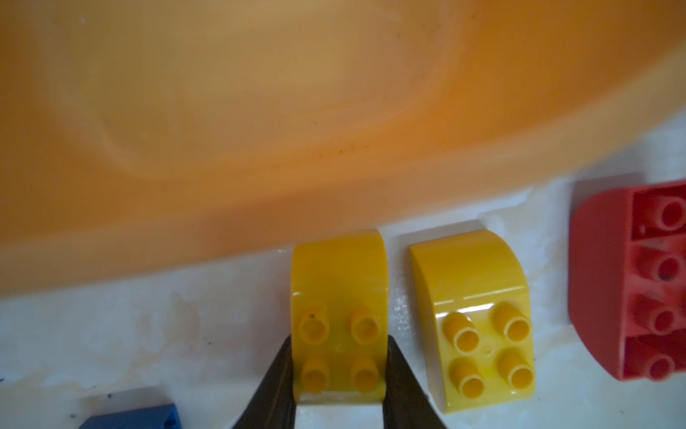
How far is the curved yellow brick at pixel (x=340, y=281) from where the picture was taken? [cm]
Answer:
about 7.7 centimetres
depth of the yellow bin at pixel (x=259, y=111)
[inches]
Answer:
about 3.2 inches
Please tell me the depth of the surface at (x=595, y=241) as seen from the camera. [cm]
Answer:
about 8.5 centimetres
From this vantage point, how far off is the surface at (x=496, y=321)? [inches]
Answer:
about 3.1 inches
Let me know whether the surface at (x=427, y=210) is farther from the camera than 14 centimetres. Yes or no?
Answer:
no
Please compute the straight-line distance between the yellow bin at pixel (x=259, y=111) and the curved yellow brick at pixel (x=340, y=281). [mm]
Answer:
about 60 millimetres
